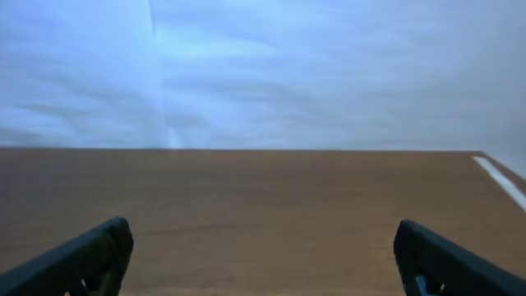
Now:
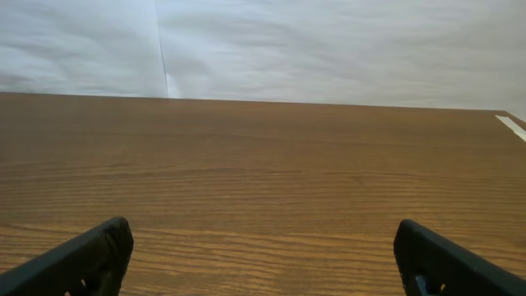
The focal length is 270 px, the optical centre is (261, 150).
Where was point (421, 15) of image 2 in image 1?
[397, 71]
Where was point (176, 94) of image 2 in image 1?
[176, 145]
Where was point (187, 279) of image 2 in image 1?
out of view
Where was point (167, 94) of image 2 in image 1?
[168, 145]
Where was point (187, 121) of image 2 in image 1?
[188, 173]
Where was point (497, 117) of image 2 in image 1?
[474, 158]
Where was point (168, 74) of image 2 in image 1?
[168, 127]
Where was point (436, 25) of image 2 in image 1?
[411, 80]
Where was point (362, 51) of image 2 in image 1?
[348, 103]
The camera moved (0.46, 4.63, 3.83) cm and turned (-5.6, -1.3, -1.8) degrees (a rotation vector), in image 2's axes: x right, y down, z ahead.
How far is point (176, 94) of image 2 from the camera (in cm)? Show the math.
Match in image 1: (176, 145)
Lens distortion: small
With the camera's turn undone = (176, 145) rotated by (5.6, 1.3, 1.8) degrees = (183, 116)
Disparity in y = 116 − 94 = 22 px
Pixels from centre = 116 − 150 = -34 px
Depth = (focal length × move down − pixels from centre × move ahead) ÷ disparity = (270 × 4.63 − (-34) × 3.83) ÷ 22 = (1250.1 − (-130.22)) ÷ 22 = 1380.32 ÷ 22 = 62.7 cm
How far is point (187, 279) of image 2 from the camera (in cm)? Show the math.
Match in image 1: out of view, so can't triangulate
Depth ≈ 26.3 cm
